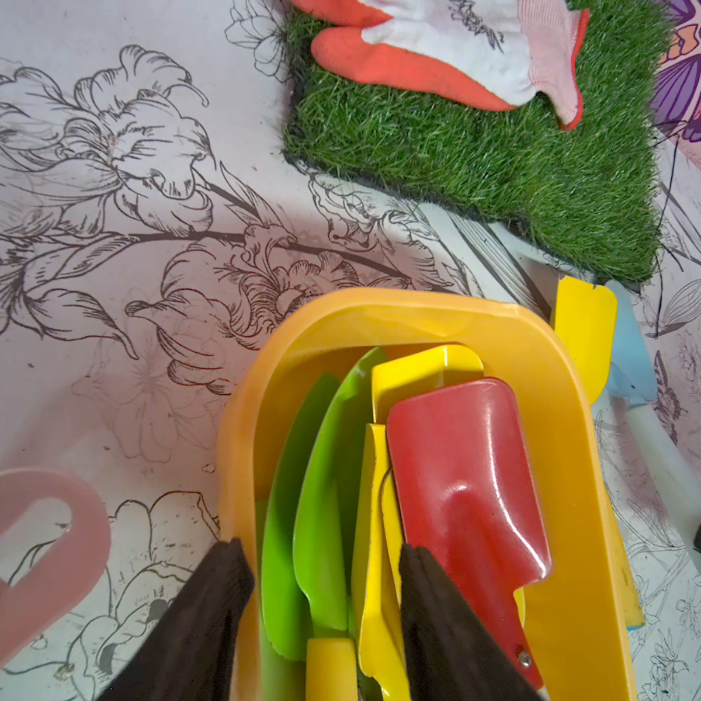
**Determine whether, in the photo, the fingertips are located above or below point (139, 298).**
below

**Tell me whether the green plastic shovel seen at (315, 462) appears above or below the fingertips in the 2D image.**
above

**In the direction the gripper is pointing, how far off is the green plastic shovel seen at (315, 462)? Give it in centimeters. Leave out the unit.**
3.0

